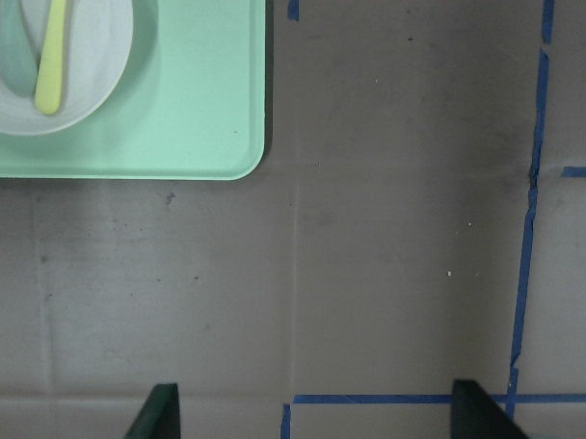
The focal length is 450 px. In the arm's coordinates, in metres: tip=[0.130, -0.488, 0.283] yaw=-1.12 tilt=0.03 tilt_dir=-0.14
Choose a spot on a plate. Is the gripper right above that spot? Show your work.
Plate: at (100, 24)
Spot straight below the gripper: (287, 265)
Offset right in the picture ≈ -0.164 m
Offset up in the picture ≈ 0.230 m
Picture right, in the arm's axes = (cos(yaw), sin(yaw)) = (cos(-1.12), sin(-1.12)) = (0.436, -0.900)
Picture up, in the arm's axes = (-sin(yaw), cos(yaw)) = (0.900, 0.436)
Move = offset right * picture right + offset up * picture up = -0.164 * (0.436, -0.900) + 0.230 * (0.900, 0.436) = (0.135, 0.248) m
New position = tip + move = (0.130, -0.488) + (0.135, 0.248) = (0.265, -0.240) m
Distance to move = sqrt(0.135^2 + 0.248^2) = 0.282 m
Lined up (within 0.02 m)? 0.282 >= 0.02, so no
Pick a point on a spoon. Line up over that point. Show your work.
Spoon: at (11, 52)
Spot straight below the gripper: (287, 265)
Offset right in the picture ≈ -0.247 m
Offset up in the picture ≈ 0.207 m
Picture right, in the arm's axes = (cos(yaw), sin(yaw)) = (cos(-1.12), sin(-1.12)) = (0.436, -0.900)
Picture up, in the arm's axes = (-sin(yaw), cos(yaw)) = (0.900, 0.436)
Move = offset right * picture right + offset up * picture up = -0.247 * (0.436, -0.900) + 0.207 * (0.900, 0.436) = (0.079, 0.313) m
New position = tip + move = (0.130, -0.488) + (0.079, 0.313) = (0.209, -0.175) m
Distance to move = sqrt(0.079^2 + 0.313^2) = 0.323 m
Lined up to begin with (within 0.02 m)? 0.323 >= 0.02, so no
